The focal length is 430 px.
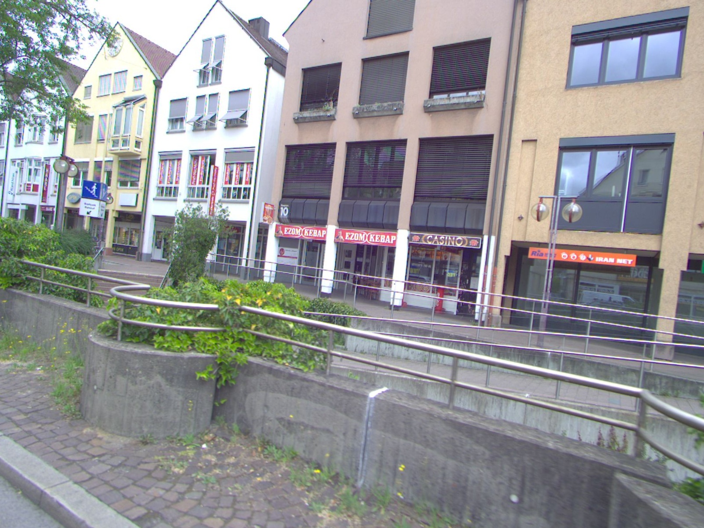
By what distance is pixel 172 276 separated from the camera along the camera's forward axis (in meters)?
20.4

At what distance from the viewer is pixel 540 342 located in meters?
11.8

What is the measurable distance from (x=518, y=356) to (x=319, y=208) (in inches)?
419

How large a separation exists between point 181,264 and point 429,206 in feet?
39.3

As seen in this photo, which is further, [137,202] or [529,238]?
[137,202]

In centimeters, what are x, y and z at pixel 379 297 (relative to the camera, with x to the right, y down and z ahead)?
(122, 145, 1949)

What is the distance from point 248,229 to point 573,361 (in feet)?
60.2

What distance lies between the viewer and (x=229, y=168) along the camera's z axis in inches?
1016

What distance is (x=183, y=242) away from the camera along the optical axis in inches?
750

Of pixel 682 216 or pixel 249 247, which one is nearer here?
pixel 682 216

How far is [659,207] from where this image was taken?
12.5 meters

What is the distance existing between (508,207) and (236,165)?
16.6 m

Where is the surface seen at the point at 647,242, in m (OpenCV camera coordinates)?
(8.62, -0.61, 12.49)

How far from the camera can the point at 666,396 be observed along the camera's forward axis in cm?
929

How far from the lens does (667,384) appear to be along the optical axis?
9.32 m

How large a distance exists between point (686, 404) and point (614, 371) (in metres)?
1.45

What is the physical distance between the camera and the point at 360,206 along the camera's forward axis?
17683mm

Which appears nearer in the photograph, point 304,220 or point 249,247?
point 304,220

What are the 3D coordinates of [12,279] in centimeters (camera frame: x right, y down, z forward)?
(-450, 20, 584)

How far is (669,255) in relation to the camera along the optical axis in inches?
477

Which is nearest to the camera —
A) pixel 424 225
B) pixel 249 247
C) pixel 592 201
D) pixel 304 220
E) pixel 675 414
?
pixel 675 414

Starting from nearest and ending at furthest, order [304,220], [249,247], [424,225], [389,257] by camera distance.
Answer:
[424,225] < [304,220] < [389,257] < [249,247]

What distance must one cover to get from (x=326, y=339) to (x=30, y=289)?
410 inches
